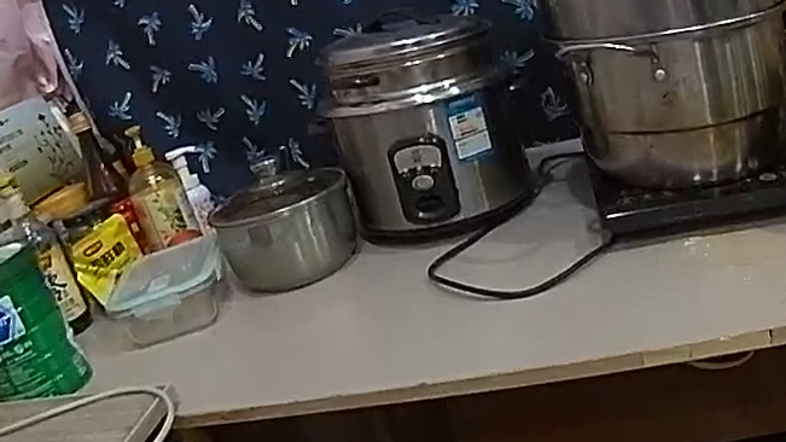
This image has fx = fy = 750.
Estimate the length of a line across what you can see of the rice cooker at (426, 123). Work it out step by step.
Real span ~ 21.8 cm
Edges: (337, 145), (507, 104)
Apparent span = sqrt((507 - 337)**2 + (145 - 104)**2) = 175 px
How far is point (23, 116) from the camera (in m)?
1.18
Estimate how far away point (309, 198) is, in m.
0.91
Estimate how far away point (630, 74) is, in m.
0.67
